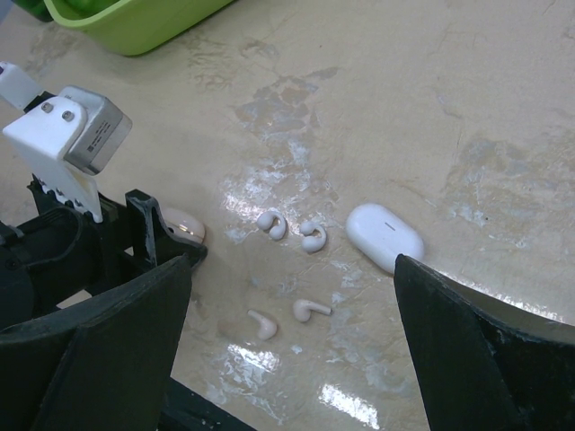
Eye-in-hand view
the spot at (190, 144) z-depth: 384 mm
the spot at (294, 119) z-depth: 355 mm
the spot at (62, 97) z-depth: 198 mm
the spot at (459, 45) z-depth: 329 mm
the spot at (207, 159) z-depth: 371 mm
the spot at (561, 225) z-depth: 264 mm
